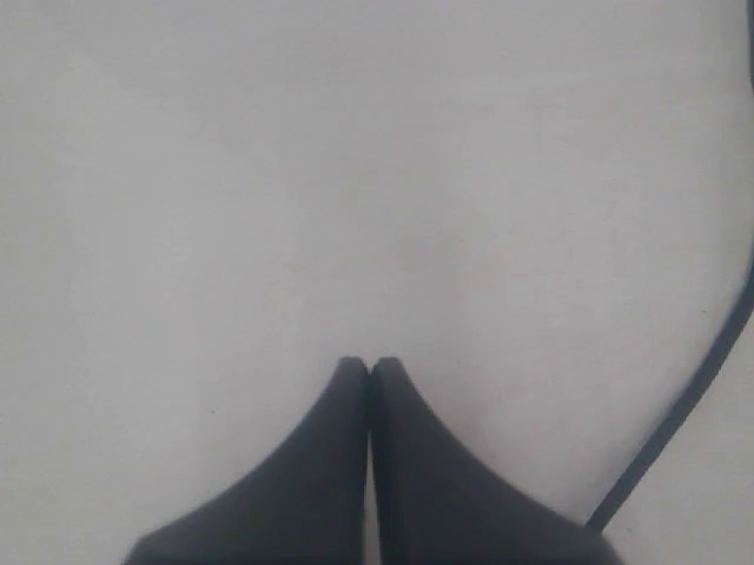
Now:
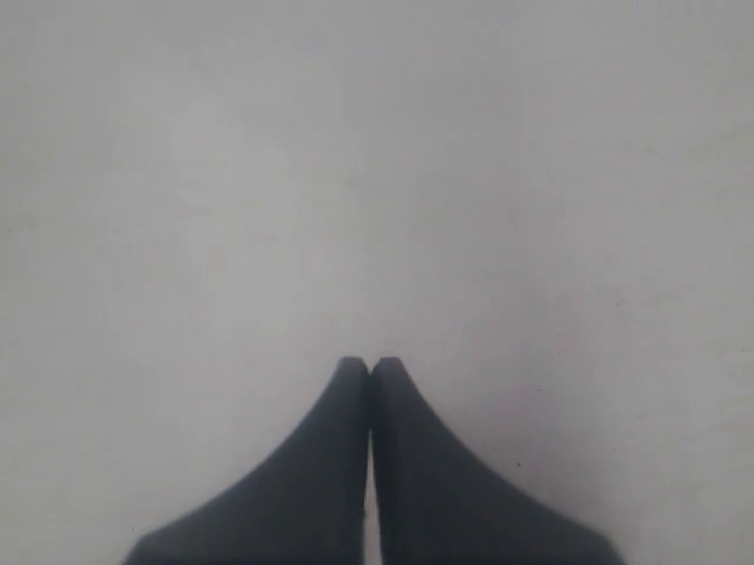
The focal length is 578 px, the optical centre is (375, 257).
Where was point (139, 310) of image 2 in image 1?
[15, 269]
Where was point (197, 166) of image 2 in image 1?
[69, 130]
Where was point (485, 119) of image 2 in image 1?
[344, 82]
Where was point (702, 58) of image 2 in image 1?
[527, 26]
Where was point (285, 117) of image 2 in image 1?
[157, 81]
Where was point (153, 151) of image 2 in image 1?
[25, 116]
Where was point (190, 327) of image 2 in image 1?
[67, 282]
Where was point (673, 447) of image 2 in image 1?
[500, 354]
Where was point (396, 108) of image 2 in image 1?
[263, 72]
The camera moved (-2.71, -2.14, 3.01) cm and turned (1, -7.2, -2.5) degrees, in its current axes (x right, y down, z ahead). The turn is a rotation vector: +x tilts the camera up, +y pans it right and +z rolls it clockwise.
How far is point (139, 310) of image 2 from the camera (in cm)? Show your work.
Match in image 1: (15, 269)
Lens distortion: small
Corrected for the turn = (15, 269) rotated by (-1, 7.2, 2.5) degrees = (108, 265)
Parallax in y = 265 - 310 = -45 px
Pixels from centre = 265 - 257 = 8 px
Depth = (focal length × move down - pixels from centre × move ahead) / parallax = (578 × (-2.14) - 8 × 3.01) / (-45) = (-1236.92 - 24.08) / (-45) = -1261 / (-45) = 28.0 cm
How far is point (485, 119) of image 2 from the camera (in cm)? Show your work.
Match in image 1: (344, 82)
Lens distortion: small
Corrected for the turn = (344, 82) rotated by (-1, 7.2, 2.5) degrees = (424, 93)
Parallax in x = 424 - 485 = -61 px
Pixels from centre = 424 - 375 = 49 px
Depth = (focal length × move right - pixels from centre × move ahead) / parallax = (578 × (-2.71) - 49 × 3.01) / (-61) = (-1566.38 - 147.49) / (-61) = -1713.87 / (-61) = 28.1 cm
